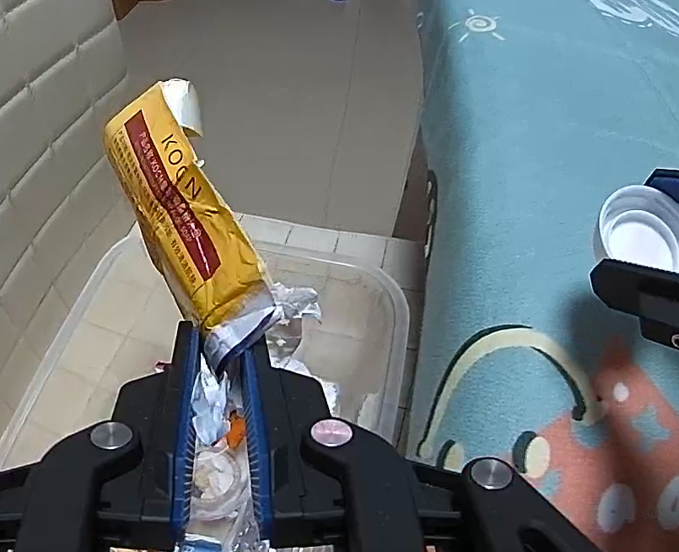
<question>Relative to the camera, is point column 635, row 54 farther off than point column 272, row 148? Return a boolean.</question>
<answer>False</answer>
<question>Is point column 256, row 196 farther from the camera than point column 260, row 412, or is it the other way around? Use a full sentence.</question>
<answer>For point column 256, row 196 versus point column 260, row 412, the deeper object is point column 256, row 196.</answer>
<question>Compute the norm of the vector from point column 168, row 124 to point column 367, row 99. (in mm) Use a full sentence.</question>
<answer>The Euclidean distance from point column 168, row 124 to point column 367, row 99 measures 1518 mm.</answer>
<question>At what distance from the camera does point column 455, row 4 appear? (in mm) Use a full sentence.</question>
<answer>The estimated depth of point column 455, row 4 from the camera is 358 mm.</answer>
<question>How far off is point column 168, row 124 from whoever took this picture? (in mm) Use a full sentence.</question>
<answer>In camera coordinates, point column 168, row 124 has a depth of 129 mm.</answer>
